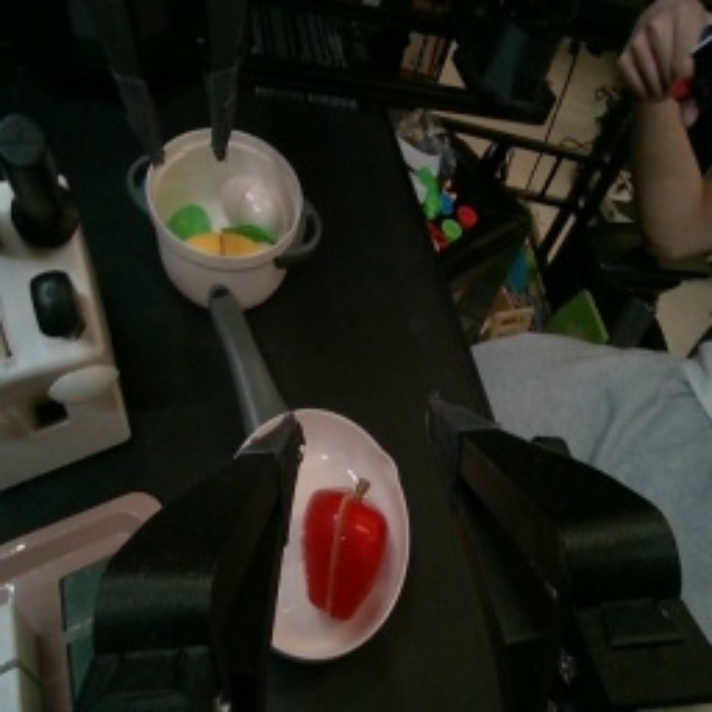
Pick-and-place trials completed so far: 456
Q: Distance of the surface at <374, 454> relative to the surface at <540, 187>, in m? A rough figure will do.
A: 1.05 m.
Q: What's the distance from my viewpoint to the surface at <418, 426>, in m? A rough figure will do.
A: 0.34 m.
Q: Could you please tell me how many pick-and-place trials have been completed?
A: So far, 456 pick-and-place trials have been completed.
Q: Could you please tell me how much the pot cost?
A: Sorry, I can't tell its price from the photo.
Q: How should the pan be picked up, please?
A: Grip it by its grey handle and keep it level so that nothing slides out.
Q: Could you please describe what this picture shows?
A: A robot's black gripper jaws reach over a dark table with toy kitchenware, including a pan and a pot holding toy food, while a person sits to the right.
